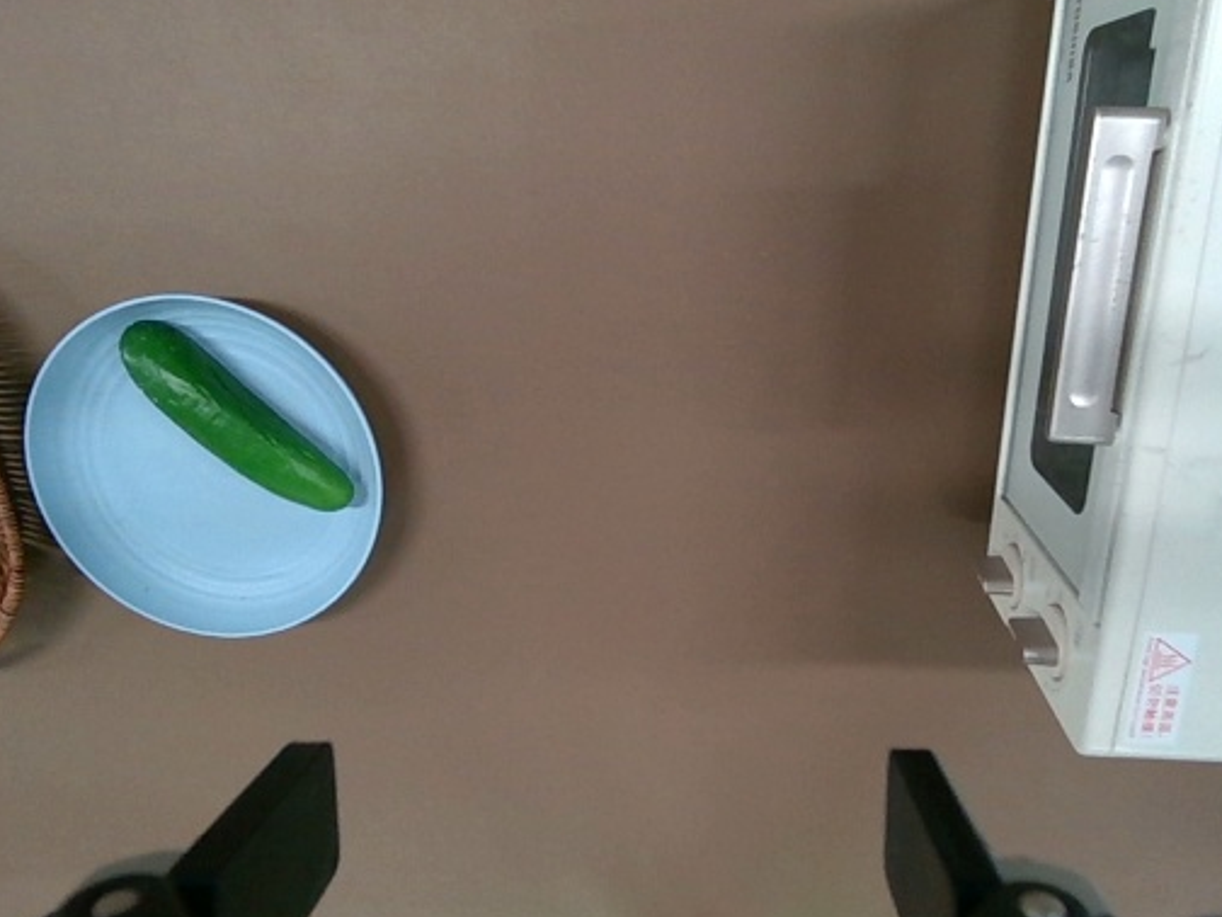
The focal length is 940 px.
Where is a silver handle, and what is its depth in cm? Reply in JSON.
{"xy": [1126, 134], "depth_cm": 35.3}
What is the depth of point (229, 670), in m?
0.649
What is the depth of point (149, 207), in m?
0.559
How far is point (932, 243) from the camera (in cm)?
55.3
